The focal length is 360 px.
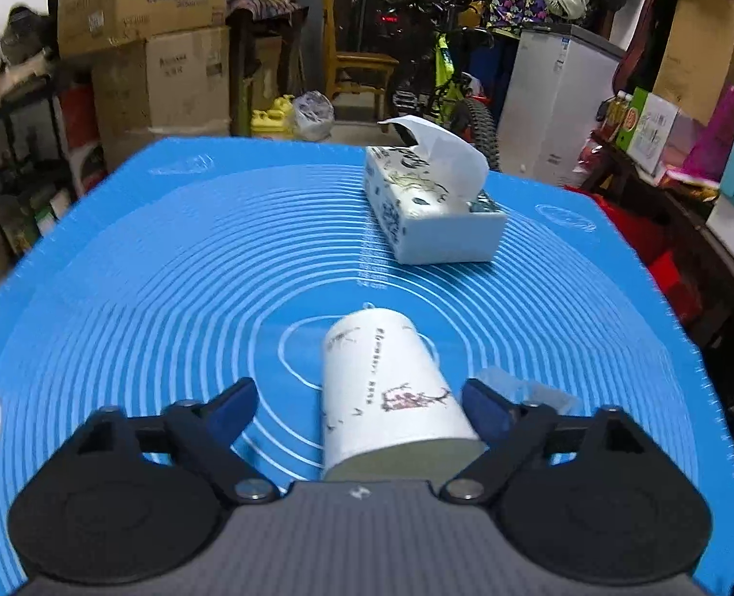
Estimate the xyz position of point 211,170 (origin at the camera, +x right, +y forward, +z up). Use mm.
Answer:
(-183, 379, 151)

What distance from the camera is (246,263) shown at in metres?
0.265

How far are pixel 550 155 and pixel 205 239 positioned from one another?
1.389 meters

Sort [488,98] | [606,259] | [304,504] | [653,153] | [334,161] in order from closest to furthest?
[304,504], [606,259], [334,161], [653,153], [488,98]

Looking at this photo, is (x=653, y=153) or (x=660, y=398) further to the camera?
(x=653, y=153)

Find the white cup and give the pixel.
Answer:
[390, 393]

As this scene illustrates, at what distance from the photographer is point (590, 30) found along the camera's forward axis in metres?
1.269

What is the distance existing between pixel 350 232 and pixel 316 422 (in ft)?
0.586

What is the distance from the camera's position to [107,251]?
0.257m

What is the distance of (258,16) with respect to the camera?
34.50 inches

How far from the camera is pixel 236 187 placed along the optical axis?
35.0 cm

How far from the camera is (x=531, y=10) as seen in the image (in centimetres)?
128.6

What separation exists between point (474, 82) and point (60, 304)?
7.107 ft

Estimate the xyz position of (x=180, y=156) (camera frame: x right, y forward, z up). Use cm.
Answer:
(-24.7, 40.6, 18.8)

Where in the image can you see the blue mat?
(167, 272)

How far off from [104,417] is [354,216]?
0.285 metres

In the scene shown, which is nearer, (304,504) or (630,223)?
(304,504)

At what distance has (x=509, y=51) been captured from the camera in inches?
59.08

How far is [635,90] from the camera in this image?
0.710 meters
